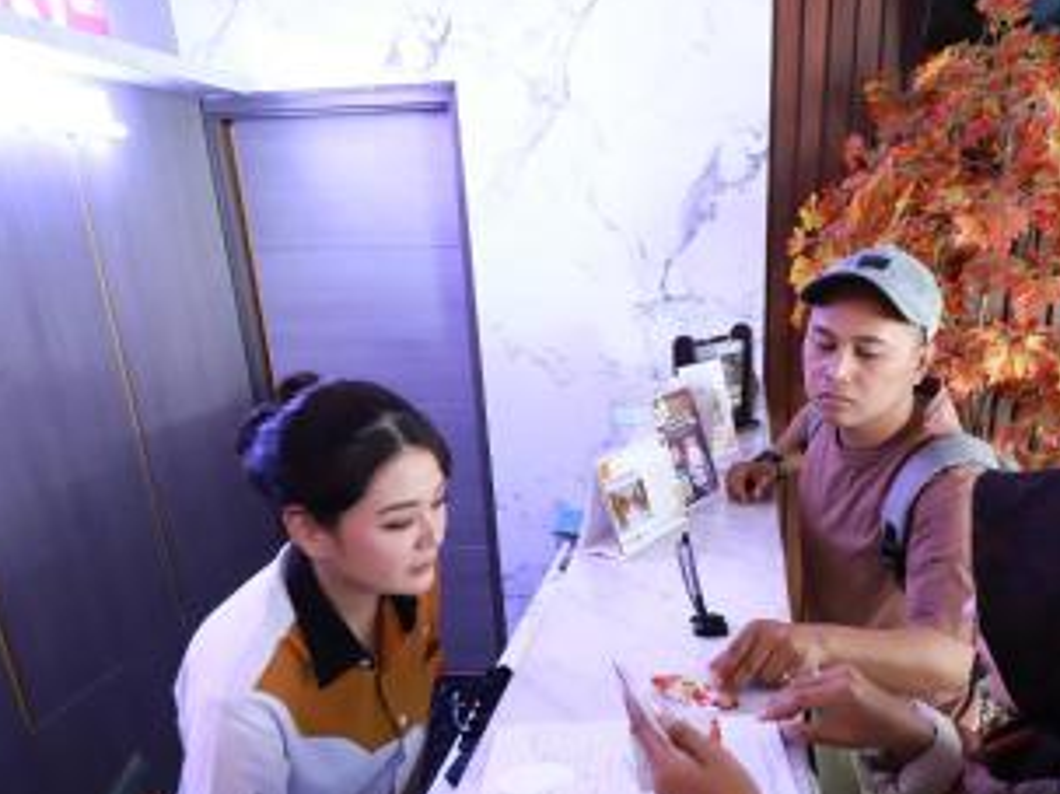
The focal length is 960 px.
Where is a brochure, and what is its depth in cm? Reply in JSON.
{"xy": [687, 442], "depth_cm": 169.5}
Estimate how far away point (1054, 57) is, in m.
1.65
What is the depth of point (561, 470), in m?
2.36
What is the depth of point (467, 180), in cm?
214.9
